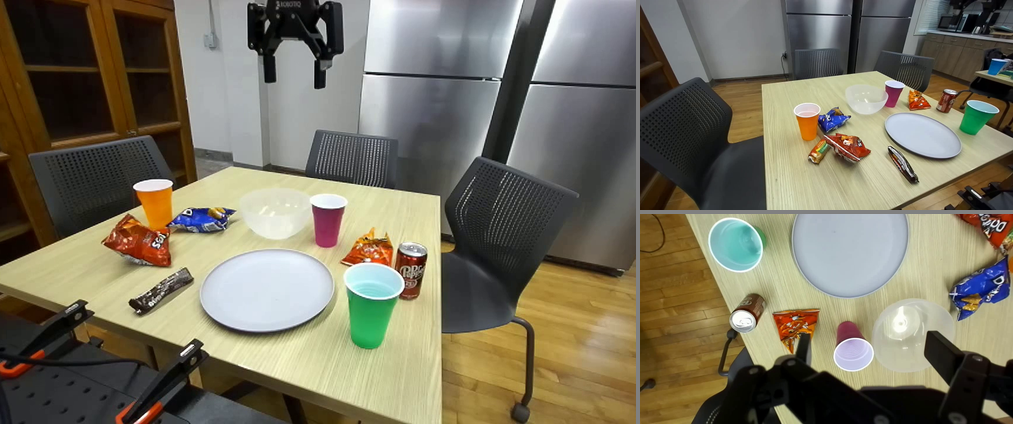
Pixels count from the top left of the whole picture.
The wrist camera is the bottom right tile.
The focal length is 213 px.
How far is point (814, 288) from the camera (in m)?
0.539
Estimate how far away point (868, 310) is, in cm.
57.2
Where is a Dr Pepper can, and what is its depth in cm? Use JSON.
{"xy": [752, 305], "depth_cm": 46.9}
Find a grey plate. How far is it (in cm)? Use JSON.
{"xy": [849, 251], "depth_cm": 50.2}
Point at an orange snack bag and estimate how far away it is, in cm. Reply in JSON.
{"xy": [797, 323], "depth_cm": 53.6}
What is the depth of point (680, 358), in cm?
146.1
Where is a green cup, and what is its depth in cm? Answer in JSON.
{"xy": [736, 246], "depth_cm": 45.1}
